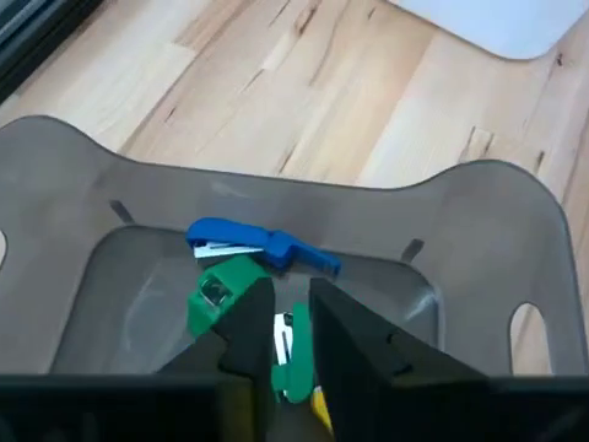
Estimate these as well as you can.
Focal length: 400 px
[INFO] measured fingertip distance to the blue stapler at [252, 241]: 3 inches
